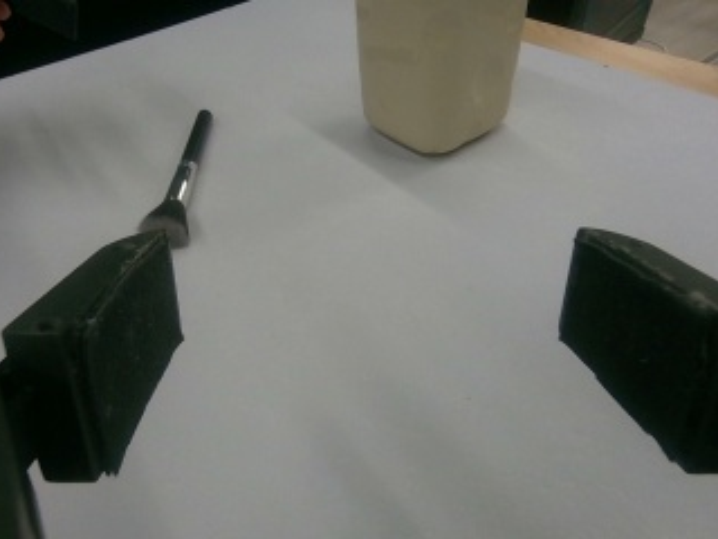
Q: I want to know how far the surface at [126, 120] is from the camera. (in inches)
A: The surface at [126, 120] sits about 15.5 in away.
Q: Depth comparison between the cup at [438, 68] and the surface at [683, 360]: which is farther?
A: The farther one is the cup at [438, 68].
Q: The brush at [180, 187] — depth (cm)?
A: 30.2 cm, roughly.
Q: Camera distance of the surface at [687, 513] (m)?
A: Roughly 0.164 m.
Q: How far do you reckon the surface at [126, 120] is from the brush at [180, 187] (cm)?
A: That's roughly 14.1 cm.
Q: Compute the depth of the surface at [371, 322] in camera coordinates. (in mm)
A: Roughly 230 mm.
